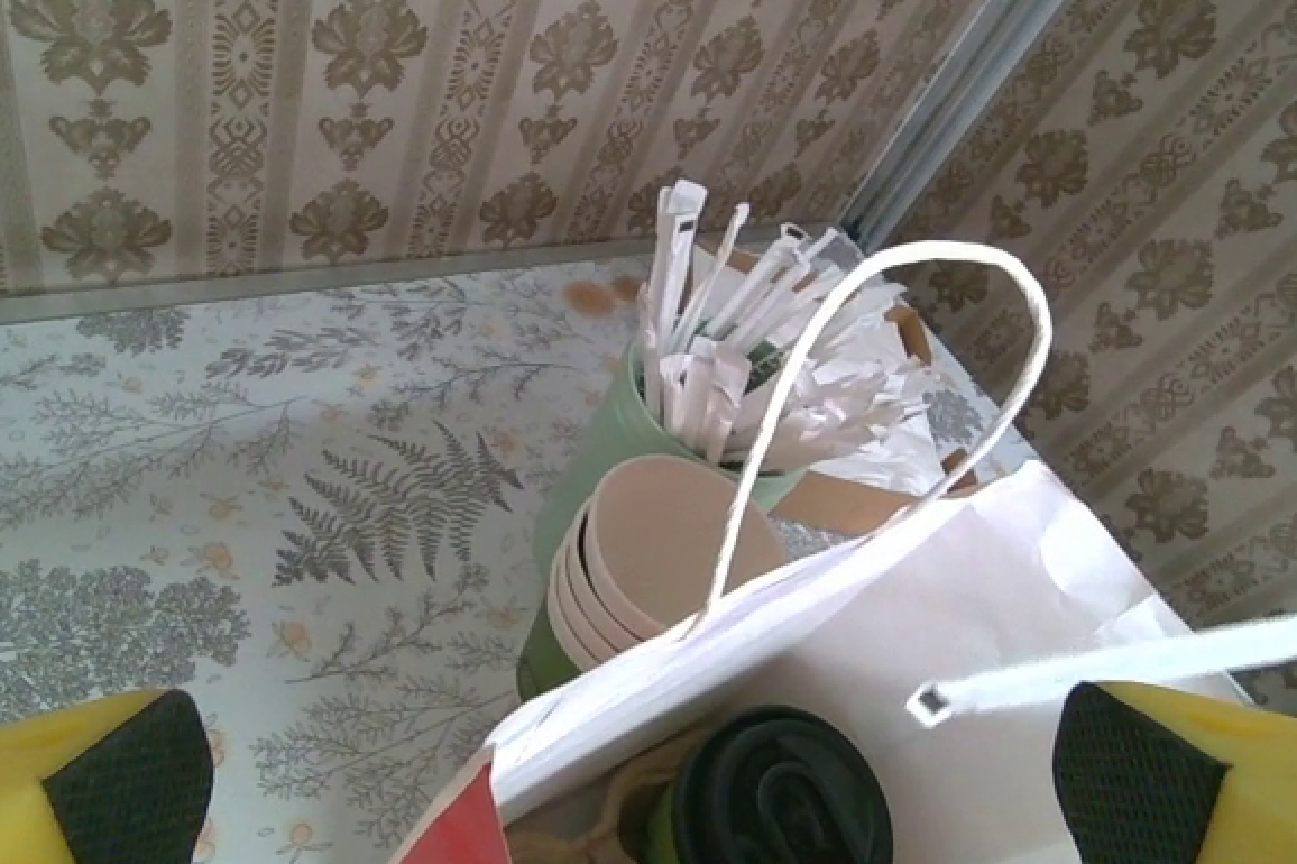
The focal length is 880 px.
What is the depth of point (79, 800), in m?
0.074
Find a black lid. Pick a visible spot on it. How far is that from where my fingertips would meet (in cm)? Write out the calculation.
Where the fingertips would meet: at (630, 727), depth ≈ 9.4 cm
Black lid: at (777, 815), depth ≈ 32.8 cm
Ahead = object depth - fingertip depth = 32.8 - 9.4 = 23.4 cm
Right of the fingertips ≈ 6.0 cm
Down from the fingertips ≈ 12.0 cm
Total distance = √(ahead² + right² + down²) = √(23.4² + 6.0² + 12.0²) = 27.0 cm
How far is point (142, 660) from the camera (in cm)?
40.2
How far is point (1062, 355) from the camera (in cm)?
80.3
